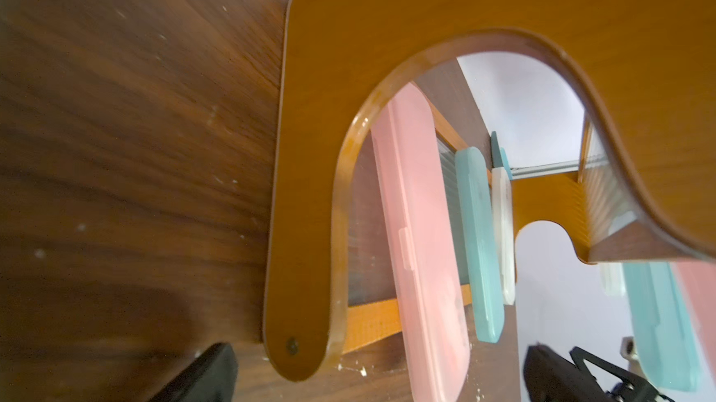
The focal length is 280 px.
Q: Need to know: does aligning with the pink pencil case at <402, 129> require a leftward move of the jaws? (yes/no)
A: no
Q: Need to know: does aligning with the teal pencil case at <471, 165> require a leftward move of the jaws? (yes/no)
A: no
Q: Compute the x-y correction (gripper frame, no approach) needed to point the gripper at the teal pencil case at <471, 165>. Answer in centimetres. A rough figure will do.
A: 10 right and 4 down
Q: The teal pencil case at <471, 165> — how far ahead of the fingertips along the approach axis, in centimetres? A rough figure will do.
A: 26
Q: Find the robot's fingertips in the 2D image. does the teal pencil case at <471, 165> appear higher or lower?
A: higher
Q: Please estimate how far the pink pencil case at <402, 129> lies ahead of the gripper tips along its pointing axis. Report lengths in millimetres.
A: 129
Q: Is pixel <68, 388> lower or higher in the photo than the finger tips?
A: lower
